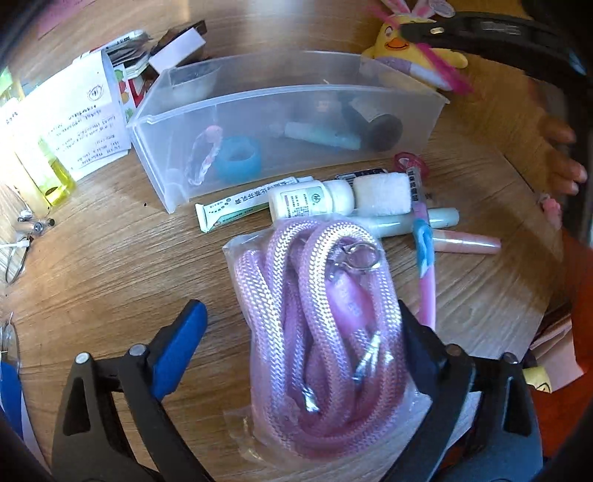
Input: Camera-wise, the spot at pixel (269, 138) or the spot at pixel (353, 150), which is closer?
Output: spot at pixel (269, 138)
Input: How far off is the spot at pixel (445, 199) from whoever took this picture, in inches? Number only.
Output: 7.7
Input: Estimate how far from the lens the spot at pixel (420, 414) is. [inches] Number only.
Output: 3.5
Input: What's farther from the viewpoint: the spot at pixel (345, 104) or the spot at pixel (192, 124)?
Output: spot at pixel (345, 104)
